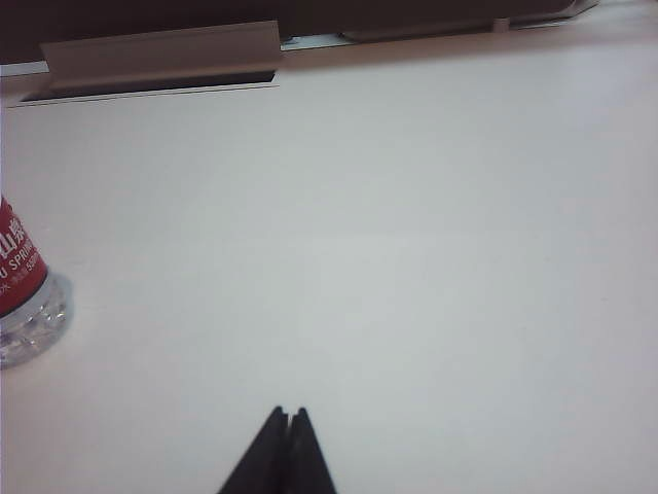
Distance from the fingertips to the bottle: 23.7 centimeters.
